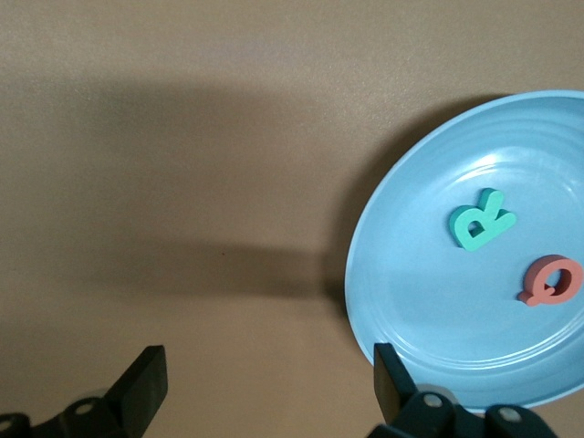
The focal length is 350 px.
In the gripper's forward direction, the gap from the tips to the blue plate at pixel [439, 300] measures 6.1 centimeters.
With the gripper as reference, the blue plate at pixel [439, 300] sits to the right.
